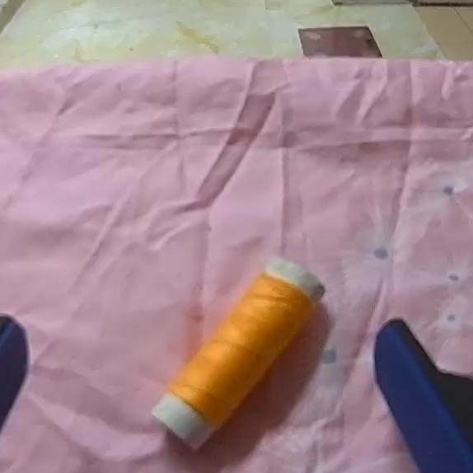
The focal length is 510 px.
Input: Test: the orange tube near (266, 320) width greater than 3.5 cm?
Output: no
